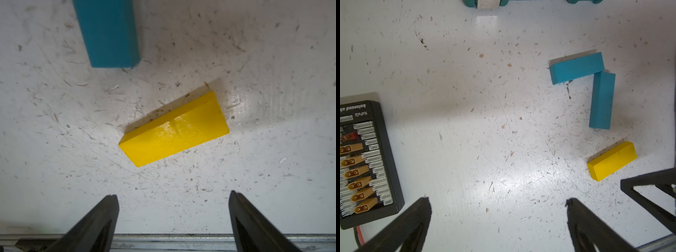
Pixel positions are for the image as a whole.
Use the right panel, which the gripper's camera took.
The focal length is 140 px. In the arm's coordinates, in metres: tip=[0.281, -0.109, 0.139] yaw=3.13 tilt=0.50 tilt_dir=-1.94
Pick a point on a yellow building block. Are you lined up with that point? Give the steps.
Yellow building block: at (611, 160)
Going straight down, the gripper lands at: (482, 159)
Error right in the image ~ 0.229 m
Error up in the image ~ -0.010 m
Image right, in the arm's axes = (cos(yaw), sin(yaw)) = (cos(3.13), sin(3.13)) = (-1.000, 0.012)
Image up, in the arm's axes = (-sin(yaw), cos(yaw)) = (-0.012, -1.000)
Move = error right * image right + error up * image up = 0.229 * (-1.000, 0.012) + (-0.010) * (-0.012, -1.000) = (-0.229, 0.013) m
Goal = tip + move = (0.281, -0.109) + (-0.229, 0.013) = (0.052, -0.096) m
Length of the move = sqrt((-0.229)**2 + 0.013**2) = 0.229 m
Lined up (within 0.02 m)? 0.229 >= 0.02, so no
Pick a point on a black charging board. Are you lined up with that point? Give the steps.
Black charging board: at (351, 161)
Going straight down, the gripper lands at: (482, 159)
Error right in the image ~ -0.158 m
Error up in the image ~ 0.009 m
Image right, in the arm's axes = (cos(yaw), sin(yaw)) = (cos(3.13), sin(3.13)) = (-1.000, 0.012)
Image up, in the arm's axes = (-sin(yaw), cos(yaw)) = (-0.012, -1.000)
Move = error right * image right + error up * image up = -0.158 * (-1.000, 0.012) + 0.009 * (-0.012, -1.000) = (0.158, -0.011) m
Goal = tip + move = (0.281, -0.109) + (0.158, -0.011) = (0.439, -0.120) m
Length of the move = sqrt(0.158**2 + (-0.011)**2) = 0.158 m
Lined up (within 0.02 m)? 0.158 >= 0.02, so no
